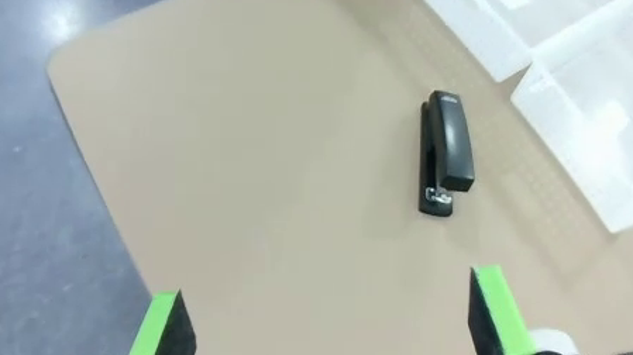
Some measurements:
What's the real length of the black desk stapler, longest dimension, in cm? 11.9
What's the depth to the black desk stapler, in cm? 43.1
